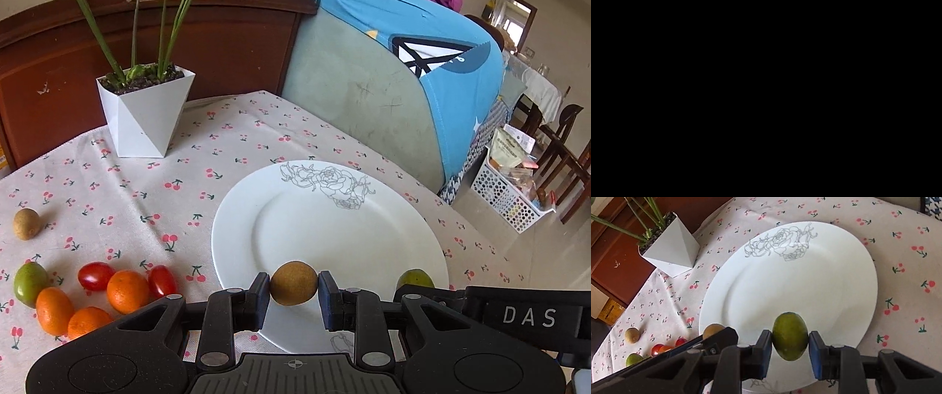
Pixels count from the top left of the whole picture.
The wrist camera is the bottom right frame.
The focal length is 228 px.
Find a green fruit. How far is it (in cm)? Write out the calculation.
Pixel: (790, 336)
Opposite edges: (786, 360), (793, 312)
Size in the image = sqrt((793 - 786)^2 + (360 - 312)^2) = 49 px
Real size ≈ 3.2 cm
Depth = focal length * real size / size in the image = 228 * 3.2 / 49 = 14.9 cm
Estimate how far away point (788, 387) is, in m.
0.17
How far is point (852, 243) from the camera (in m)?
0.23
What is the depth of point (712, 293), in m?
0.28
